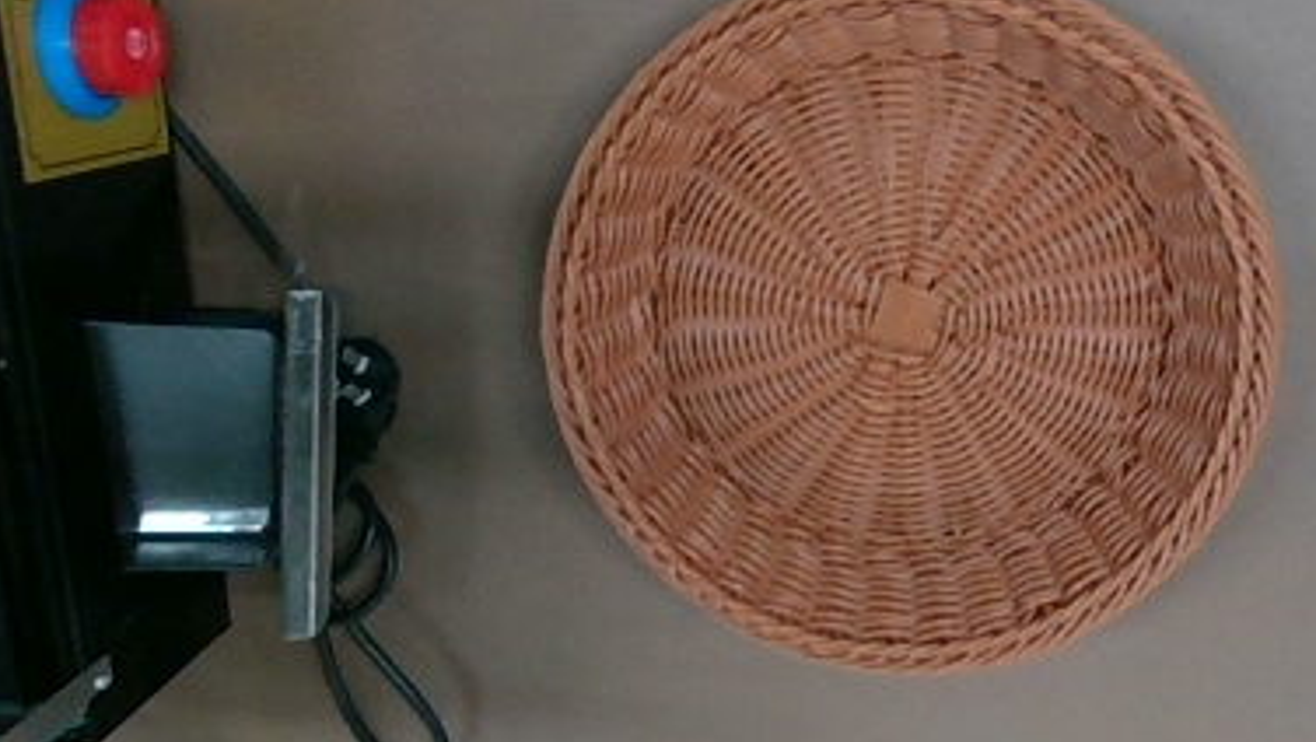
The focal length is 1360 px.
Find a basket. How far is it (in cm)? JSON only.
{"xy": [915, 267], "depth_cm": 57.8}
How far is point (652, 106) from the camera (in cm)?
52.7
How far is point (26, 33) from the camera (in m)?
0.495
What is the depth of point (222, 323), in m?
0.550
